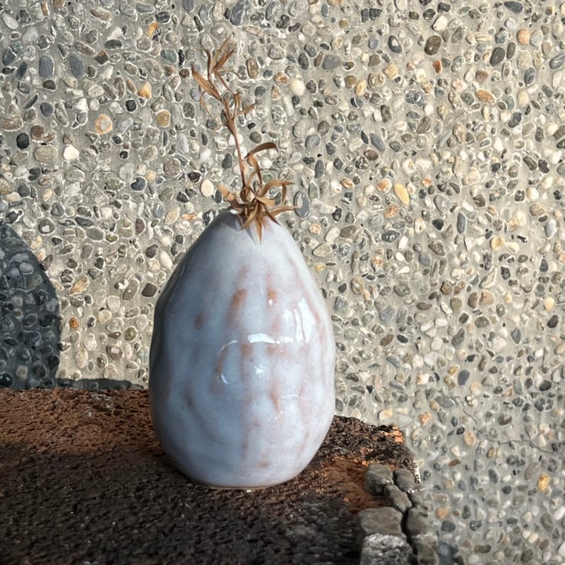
Prompt: What is the depth value of the egg-shaped vase at <242, 359>?
Response: 0.51 m

Prompt: Calculate the distance from the surface at <361, 143> to the egg-shaped vase at <242, 359>.
Response: 0.26 m

Prompt: For the log: distance between the surface at <461, 35> and the surface at <120, 208>?
Response: 0.24 m

Prompt: what depth is the surface at <143, 13> at
Response: 0.69 m

Prompt: Looking at this photo, what's the depth of the surface at <461, 35>?
Response: 0.73 m

Prompt: Is the surface at <361, 143> out past 0.3 m from the camera? Reply YES or NO.
Response: YES

